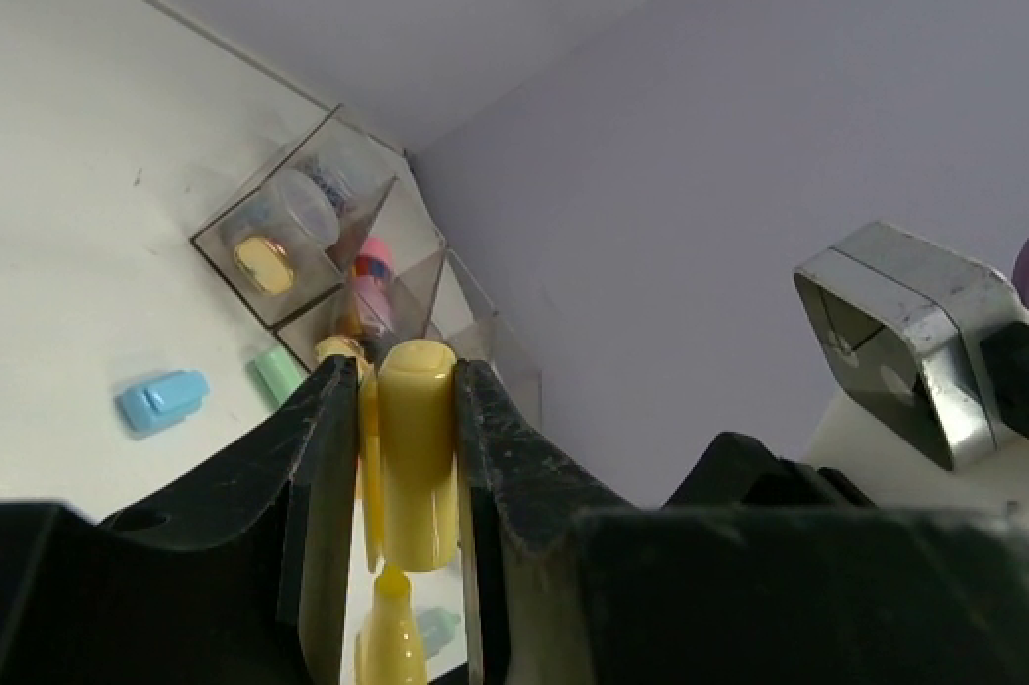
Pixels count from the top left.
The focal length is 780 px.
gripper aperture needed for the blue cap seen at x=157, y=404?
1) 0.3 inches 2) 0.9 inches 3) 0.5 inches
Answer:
2
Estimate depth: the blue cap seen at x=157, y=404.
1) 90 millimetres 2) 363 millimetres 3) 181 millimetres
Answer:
2
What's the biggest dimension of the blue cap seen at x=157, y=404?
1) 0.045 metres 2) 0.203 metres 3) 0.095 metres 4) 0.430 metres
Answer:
1
